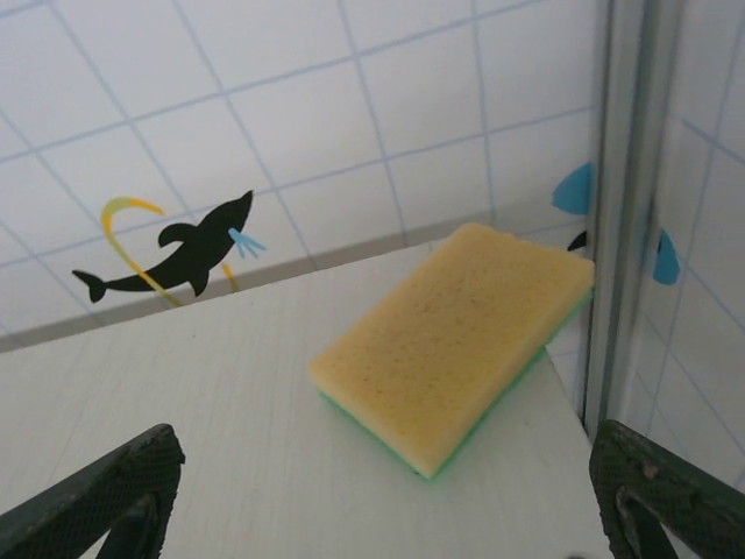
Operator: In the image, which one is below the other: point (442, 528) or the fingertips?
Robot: point (442, 528)
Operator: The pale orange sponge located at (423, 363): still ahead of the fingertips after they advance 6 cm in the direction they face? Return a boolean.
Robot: true
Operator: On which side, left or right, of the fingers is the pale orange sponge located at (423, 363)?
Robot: right
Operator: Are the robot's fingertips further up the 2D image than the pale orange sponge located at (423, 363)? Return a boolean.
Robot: false
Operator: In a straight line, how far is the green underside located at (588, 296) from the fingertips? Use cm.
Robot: 13.9 cm
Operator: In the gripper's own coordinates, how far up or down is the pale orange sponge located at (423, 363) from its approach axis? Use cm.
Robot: down: 3.5 cm
